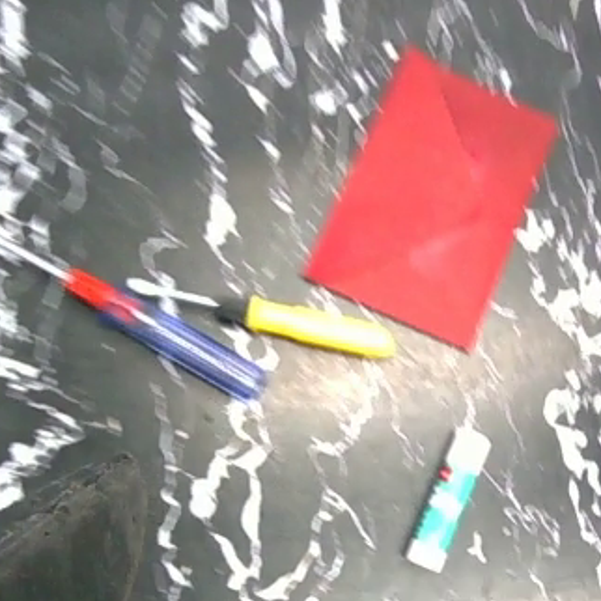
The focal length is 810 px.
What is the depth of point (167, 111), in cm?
47.8
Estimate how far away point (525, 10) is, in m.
0.531
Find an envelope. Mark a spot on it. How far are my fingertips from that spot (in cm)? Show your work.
Where the fingertips would meet: at (381, 477), depth ≈ 14.9 cm
Envelope: at (433, 198), depth ≈ 49.5 cm
Forward = object depth - fingertip depth = 49.5 - 14.9 = 34.6 cm
Right of the fingertips ≈ 2.7 cm
Down from the fingertips ≈ -12.9 cm
Distance = sqrt(forward^2 + right^2 + down^2) = sqrt(34.6^2 + 2.7^2 + (-12.9)^2) = 37.0 cm
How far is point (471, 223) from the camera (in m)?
0.498
